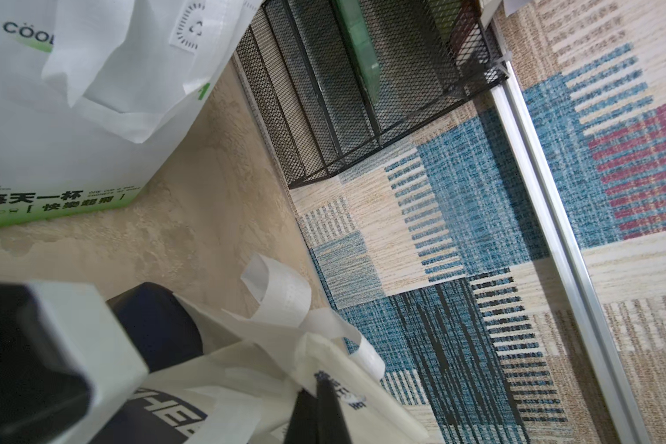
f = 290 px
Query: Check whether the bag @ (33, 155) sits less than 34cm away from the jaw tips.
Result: Yes.
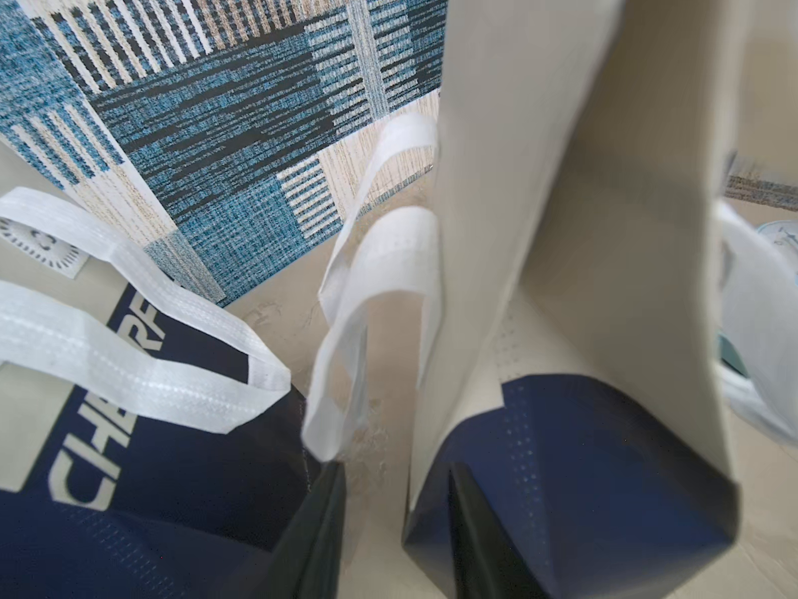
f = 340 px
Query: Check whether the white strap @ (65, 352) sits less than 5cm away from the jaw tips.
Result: No.
